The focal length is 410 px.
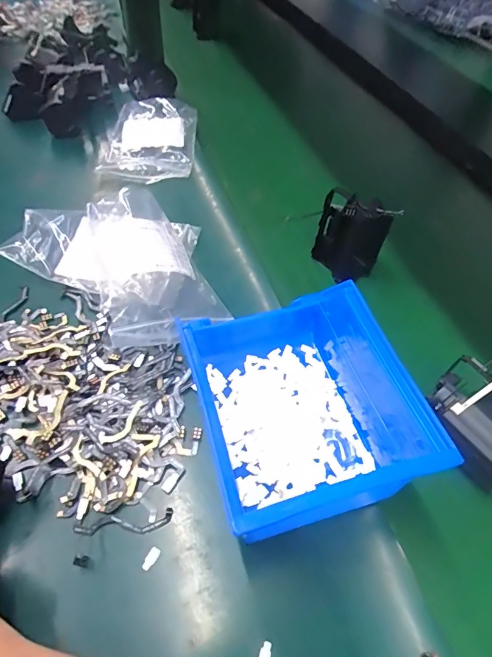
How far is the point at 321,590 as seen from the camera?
0.21m

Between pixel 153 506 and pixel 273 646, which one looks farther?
pixel 153 506

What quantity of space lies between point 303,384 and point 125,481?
128mm

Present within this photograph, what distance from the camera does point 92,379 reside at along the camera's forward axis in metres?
0.28

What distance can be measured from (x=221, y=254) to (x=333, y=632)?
27.6cm

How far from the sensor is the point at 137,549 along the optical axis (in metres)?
0.23

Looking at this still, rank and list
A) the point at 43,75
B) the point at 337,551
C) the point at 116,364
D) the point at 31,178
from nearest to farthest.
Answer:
the point at 337,551 → the point at 116,364 → the point at 31,178 → the point at 43,75

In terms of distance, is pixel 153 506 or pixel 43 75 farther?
pixel 43 75

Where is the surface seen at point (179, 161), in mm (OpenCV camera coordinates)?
(-73, -182, 451)

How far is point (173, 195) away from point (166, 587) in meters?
0.34

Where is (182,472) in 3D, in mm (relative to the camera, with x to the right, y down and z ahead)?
(-38, 87, 249)

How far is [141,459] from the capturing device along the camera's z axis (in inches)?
9.87

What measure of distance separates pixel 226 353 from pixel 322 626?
16.1 cm

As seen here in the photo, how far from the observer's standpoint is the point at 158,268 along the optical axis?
304mm

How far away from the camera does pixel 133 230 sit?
1.056 ft

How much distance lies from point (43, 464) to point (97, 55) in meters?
0.55

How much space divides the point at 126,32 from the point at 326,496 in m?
0.66

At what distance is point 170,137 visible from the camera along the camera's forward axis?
1.546ft

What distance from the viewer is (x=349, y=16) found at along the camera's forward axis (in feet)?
4.78

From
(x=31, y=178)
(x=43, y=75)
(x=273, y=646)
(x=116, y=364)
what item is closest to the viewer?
(x=273, y=646)

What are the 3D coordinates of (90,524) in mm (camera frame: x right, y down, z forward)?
(-87, 110, 232)

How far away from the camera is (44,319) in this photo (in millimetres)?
319

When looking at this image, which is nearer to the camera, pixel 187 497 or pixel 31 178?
pixel 187 497
